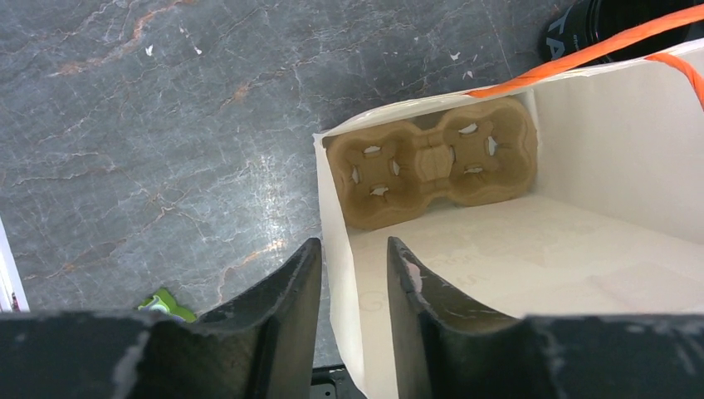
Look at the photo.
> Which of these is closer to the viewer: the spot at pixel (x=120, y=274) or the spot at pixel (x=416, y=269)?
The spot at pixel (x=416, y=269).
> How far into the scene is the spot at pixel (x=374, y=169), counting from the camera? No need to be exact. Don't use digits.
Thirty-four centimetres.
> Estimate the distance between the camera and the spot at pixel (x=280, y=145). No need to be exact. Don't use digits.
Thirty-nine centimetres.
